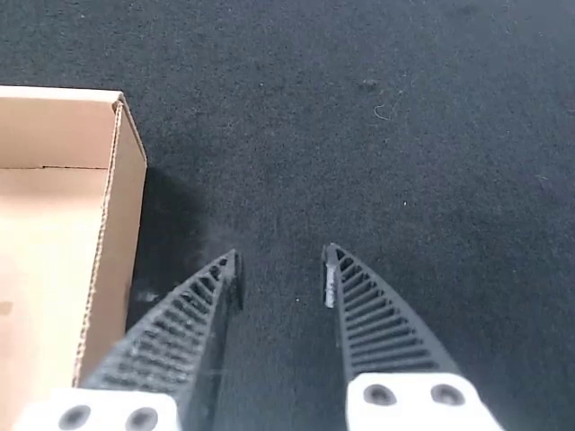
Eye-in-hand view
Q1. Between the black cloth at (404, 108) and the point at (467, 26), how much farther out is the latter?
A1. approx. 1.6 inches

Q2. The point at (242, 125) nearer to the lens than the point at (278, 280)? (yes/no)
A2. no

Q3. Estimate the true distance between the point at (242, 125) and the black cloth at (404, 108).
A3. approx. 3.9 inches

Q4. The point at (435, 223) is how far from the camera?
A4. approx. 8.3 inches

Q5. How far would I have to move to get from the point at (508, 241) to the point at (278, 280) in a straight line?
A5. approx. 4.7 inches

